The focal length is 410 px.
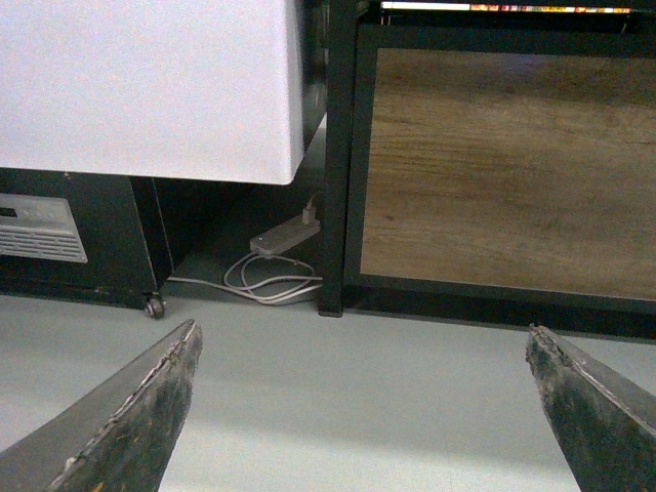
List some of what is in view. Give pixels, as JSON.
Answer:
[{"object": "power strip", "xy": [282, 239]}]

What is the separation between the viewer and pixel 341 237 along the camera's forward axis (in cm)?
78.5

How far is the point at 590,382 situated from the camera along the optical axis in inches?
3.08

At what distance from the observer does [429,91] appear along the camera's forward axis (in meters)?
0.63

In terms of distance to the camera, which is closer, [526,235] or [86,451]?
[86,451]

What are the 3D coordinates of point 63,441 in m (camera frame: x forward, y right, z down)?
(0.061, -0.040, 0.029)

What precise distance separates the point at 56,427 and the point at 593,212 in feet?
2.67

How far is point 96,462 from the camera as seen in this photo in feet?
0.20

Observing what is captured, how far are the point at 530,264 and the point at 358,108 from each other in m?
0.44

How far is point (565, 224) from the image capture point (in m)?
0.71

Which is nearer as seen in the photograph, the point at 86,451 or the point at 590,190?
the point at 86,451

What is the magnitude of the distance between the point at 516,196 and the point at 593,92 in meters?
0.19

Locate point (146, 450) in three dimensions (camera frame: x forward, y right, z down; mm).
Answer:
(76, -34, 38)

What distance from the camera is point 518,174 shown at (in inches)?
26.78

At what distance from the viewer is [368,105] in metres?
0.66

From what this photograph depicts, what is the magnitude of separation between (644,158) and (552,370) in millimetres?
737

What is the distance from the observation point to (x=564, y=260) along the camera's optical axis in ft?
2.47
